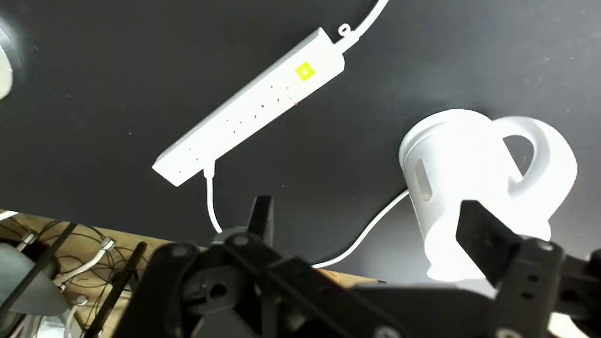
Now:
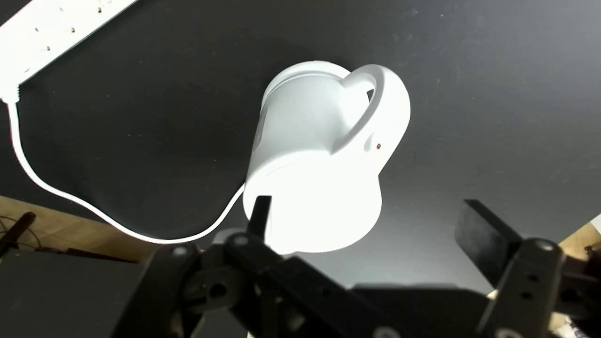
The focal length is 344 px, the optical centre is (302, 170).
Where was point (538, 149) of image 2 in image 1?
out of view
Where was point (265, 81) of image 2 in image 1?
[404, 131]
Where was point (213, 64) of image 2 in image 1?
[359, 124]
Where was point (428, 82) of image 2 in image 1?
[559, 113]
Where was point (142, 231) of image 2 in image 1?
hidden
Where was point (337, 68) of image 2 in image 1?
[474, 114]
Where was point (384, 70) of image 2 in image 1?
[538, 123]
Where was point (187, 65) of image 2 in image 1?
[337, 127]
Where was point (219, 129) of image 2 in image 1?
[360, 173]
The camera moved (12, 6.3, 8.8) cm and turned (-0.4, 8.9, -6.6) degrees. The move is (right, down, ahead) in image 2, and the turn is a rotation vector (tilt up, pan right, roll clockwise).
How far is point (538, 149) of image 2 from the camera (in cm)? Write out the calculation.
Same point in image 1: out of view, so can't triangulate
Estimated depth ≈ 47.2 cm
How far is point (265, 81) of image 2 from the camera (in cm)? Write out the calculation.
Same point in image 1: (404, 131)
Lens distortion: small
With the camera's turn undone = (404, 131) rotated by (0.4, -8.9, 6.6) degrees = (352, 138)
Shift in x = 352 − 265 = 87 px
Pixels from centre = 352 − 302 = 50 px
Depth = (focal length × move right − pixels from centre × move ahead) / shift = (344 × 12 − 50 × 8.8) / 87 = (4128 − 440) / 87 = 3688 / 87 = 42.4 cm
